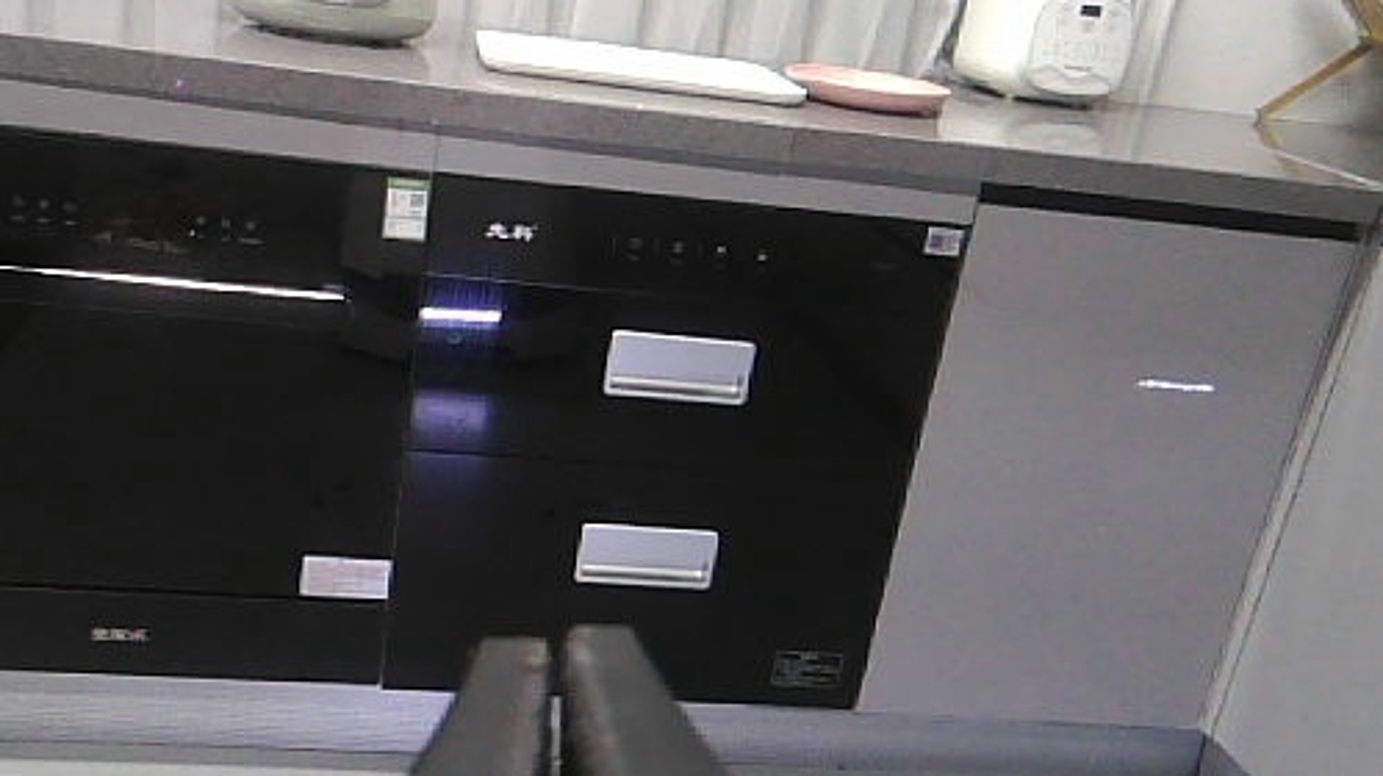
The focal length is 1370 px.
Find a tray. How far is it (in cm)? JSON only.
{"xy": [638, 65], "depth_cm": 164.3}
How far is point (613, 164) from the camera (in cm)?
141.1
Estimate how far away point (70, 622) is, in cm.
153.2
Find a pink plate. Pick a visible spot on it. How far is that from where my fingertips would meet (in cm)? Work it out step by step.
Where the fingertips would meet: at (549, 722), depth ~ 12.0 cm
Pink plate: at (868, 84), depth ~ 163.8 cm
Forward = object depth - fingertip depth = 163.8 - 12.0 = 151.8 cm
Right of the fingertips ~ 38.3 cm
Down from the fingertips ~ -38.3 cm
Distance = sqrt(forward**2 + right**2 + down**2) = sqrt(151.8**2 + 38.3**2 + (-38.3)**2) = 161.2 cm
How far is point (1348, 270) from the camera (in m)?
1.55
